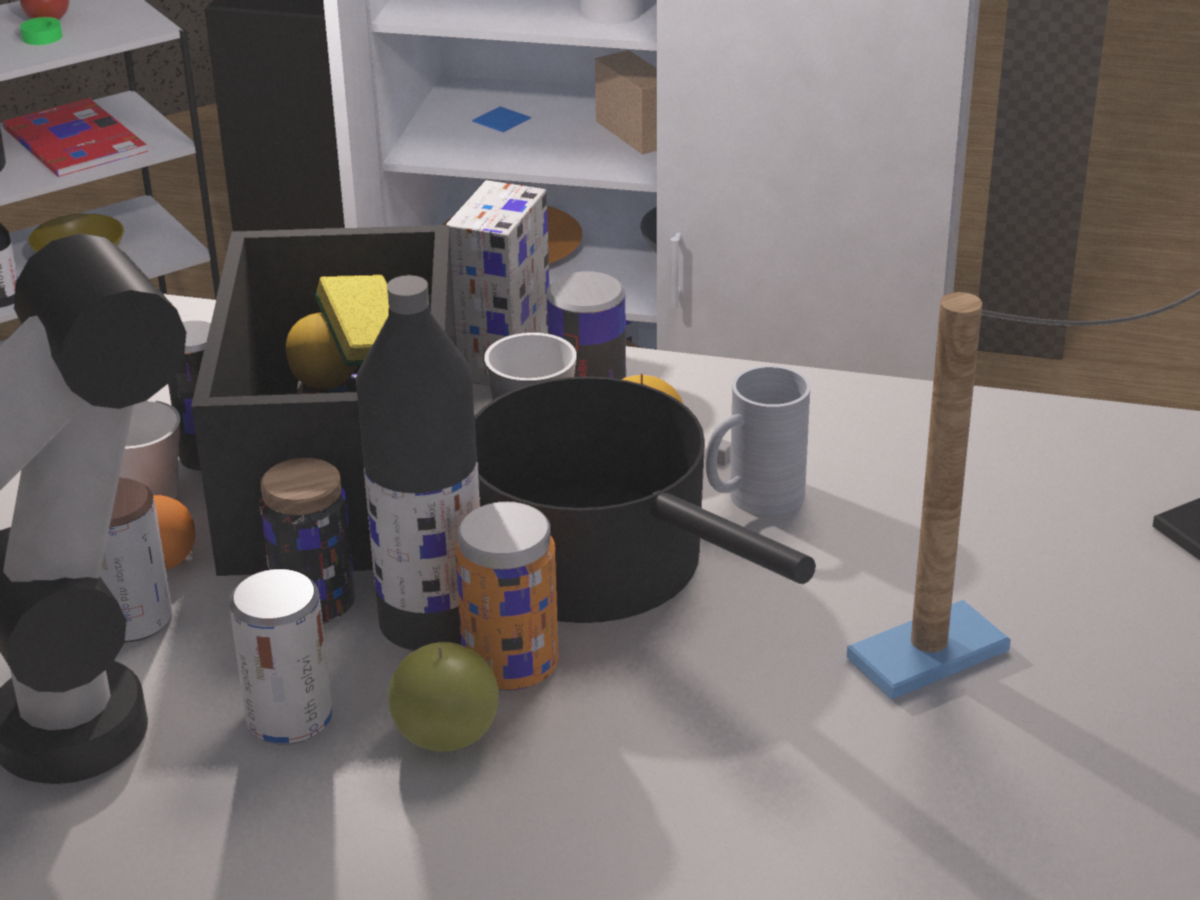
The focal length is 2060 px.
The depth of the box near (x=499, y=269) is 1.91 m.
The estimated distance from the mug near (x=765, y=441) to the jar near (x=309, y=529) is 0.40 m.
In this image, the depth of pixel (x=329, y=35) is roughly 2.29 m.
